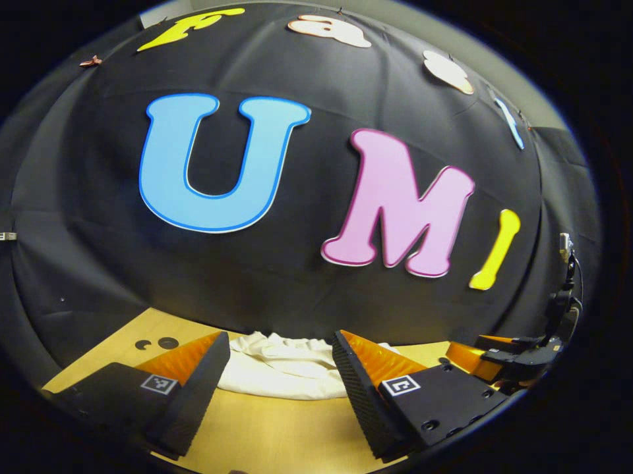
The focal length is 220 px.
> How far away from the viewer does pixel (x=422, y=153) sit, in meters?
About 0.381 m.
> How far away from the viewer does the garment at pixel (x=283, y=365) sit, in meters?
About 0.424 m.
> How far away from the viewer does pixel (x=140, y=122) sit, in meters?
About 0.260 m.
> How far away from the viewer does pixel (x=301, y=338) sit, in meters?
About 0.515 m.
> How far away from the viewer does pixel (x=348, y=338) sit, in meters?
About 0.127 m.
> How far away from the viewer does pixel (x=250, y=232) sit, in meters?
About 0.377 m.
